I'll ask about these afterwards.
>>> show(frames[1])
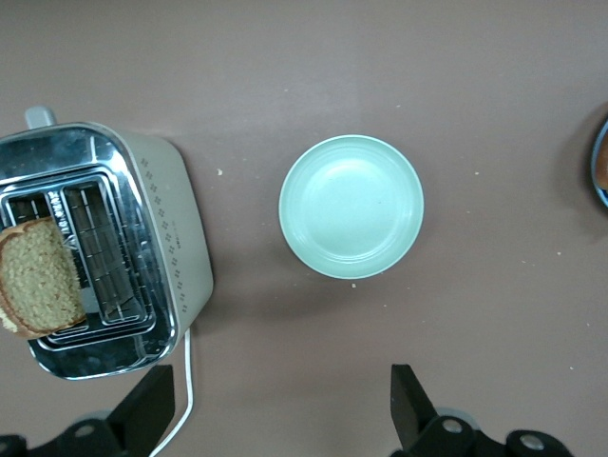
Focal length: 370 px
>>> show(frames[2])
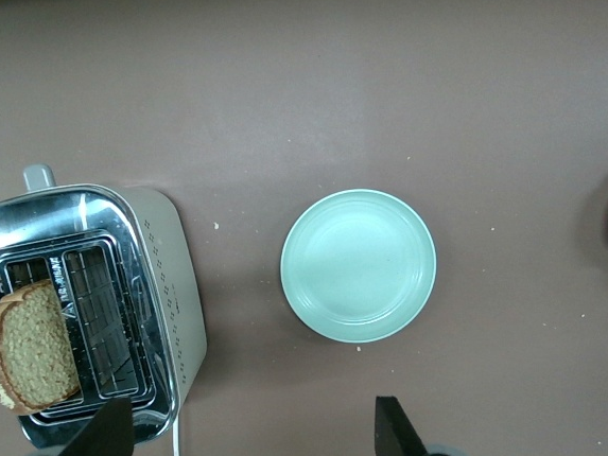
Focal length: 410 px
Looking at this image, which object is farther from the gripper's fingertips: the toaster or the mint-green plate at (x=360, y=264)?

mint-green plate

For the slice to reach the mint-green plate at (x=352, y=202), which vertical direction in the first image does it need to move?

up

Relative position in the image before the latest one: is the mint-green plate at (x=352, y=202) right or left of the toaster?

right

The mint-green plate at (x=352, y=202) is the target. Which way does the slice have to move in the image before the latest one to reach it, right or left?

right

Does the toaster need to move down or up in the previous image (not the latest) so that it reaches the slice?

down

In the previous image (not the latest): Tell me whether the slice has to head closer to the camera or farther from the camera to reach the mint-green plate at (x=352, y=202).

farther

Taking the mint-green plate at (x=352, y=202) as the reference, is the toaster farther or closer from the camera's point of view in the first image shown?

closer

